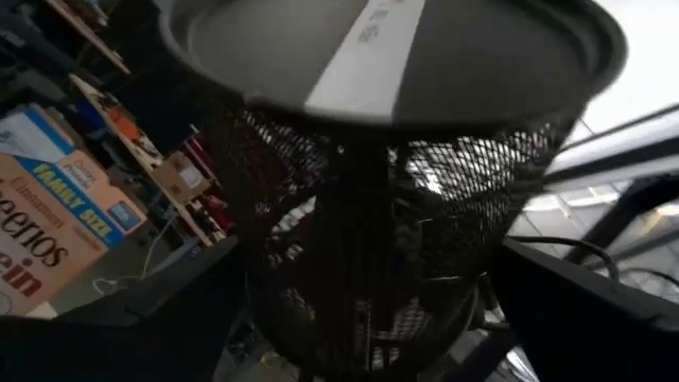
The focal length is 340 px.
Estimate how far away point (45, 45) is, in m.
2.962
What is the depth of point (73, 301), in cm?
215.0
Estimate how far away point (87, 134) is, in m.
2.739
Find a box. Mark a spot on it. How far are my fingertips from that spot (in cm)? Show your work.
Where the fingertips would meet: at (373, 254), depth ≈ 11.0 cm
Box: at (177, 176), depth ≈ 262.0 cm
Forward = object depth - fingertip depth = 262.0 - 11.0 = 251.0 cm
Right of the fingertips ≈ -126.5 cm
Down from the fingertips ≈ -15.2 cm
Distance = √(forward² + right² + down²) = √(251.0² + (-126.5)² + (-15.2)²) = 281.5 cm
